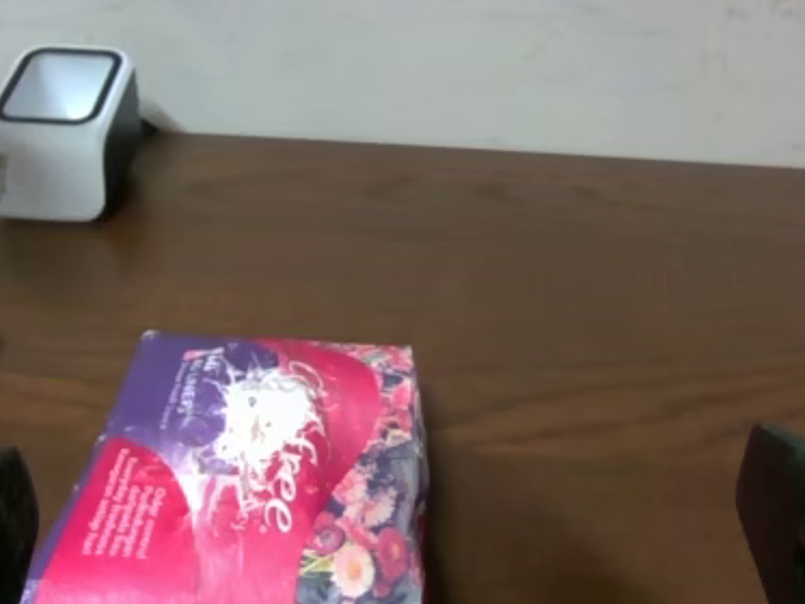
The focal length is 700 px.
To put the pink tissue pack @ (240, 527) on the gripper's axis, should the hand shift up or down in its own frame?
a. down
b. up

a. down

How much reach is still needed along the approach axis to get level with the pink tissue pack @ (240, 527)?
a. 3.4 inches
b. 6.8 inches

a. 3.4 inches

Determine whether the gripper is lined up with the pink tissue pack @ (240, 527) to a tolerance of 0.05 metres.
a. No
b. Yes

a. No

